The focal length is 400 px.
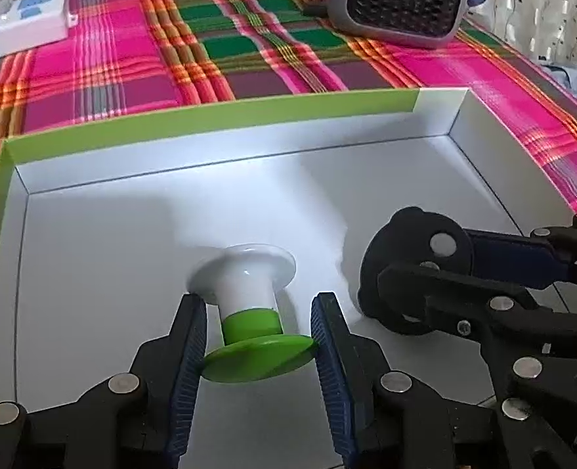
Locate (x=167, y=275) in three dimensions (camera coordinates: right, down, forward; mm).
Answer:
(-47, 16, 152)

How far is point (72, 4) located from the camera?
31.2 centimetres

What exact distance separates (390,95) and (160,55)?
0.550 feet

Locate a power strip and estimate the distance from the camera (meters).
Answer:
(0,33), 0.233 meters

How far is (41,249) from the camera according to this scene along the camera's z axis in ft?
0.49

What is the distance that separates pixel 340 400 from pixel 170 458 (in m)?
0.04

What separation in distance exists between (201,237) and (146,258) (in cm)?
2.5

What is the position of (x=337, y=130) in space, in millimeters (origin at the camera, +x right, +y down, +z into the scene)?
(25, -52, 198)

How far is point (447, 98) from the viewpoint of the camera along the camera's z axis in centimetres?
20.4

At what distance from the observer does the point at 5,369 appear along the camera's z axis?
4.29 inches

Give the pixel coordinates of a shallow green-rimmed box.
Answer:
[204,118]

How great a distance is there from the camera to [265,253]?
11.4cm

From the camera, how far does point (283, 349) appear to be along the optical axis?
100mm

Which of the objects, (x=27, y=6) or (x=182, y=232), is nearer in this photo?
(x=182, y=232)

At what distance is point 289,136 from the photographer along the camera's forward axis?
191 mm

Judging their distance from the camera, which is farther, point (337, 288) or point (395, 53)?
point (395, 53)

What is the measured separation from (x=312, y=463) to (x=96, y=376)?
79 mm

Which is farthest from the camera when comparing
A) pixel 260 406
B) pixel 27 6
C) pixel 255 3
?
pixel 255 3

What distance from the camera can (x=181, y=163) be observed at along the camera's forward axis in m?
0.18
